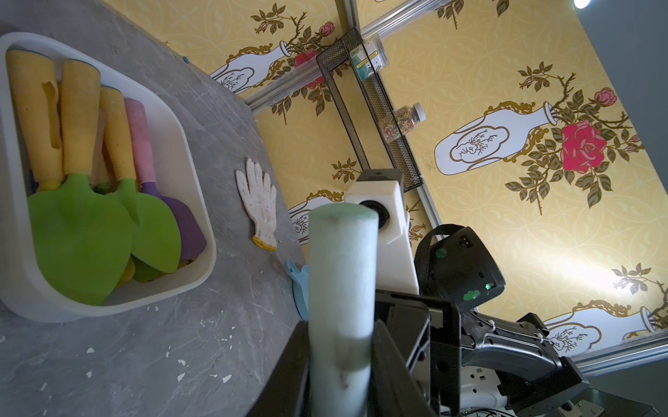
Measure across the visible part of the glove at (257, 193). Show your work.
Actual span ≈ 22.9 cm
Endpoints: (248, 159), (274, 250)
Apparent span = √((274 − 248)² + (250 − 159)²) = 95 px
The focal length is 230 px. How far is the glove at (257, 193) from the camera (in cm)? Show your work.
Depth = focal length × actual span ÷ apparent span = 230 × 22.9 ÷ 95 = 55.4 cm
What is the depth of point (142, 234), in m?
0.240
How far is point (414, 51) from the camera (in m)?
0.703
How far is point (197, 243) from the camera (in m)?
0.287
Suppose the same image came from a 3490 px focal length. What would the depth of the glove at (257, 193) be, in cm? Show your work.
Depth = focal length × actual span ÷ apparent span = 3490 × 22.9 ÷ 95 = 841.3 cm
